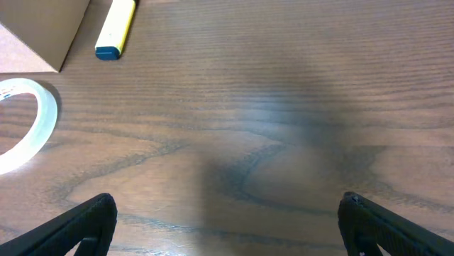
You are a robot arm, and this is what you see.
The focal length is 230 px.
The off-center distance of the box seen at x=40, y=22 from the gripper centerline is 179 mm to the left.
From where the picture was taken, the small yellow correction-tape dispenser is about 242 mm away.
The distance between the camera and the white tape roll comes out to 228 mm.
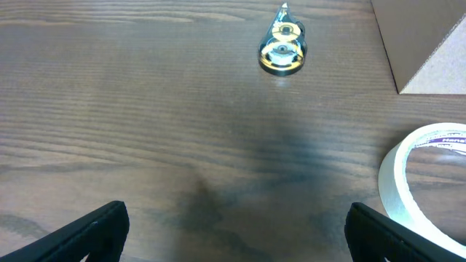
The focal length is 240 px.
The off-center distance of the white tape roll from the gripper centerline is 148 mm to the right.
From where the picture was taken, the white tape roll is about 167 mm away.
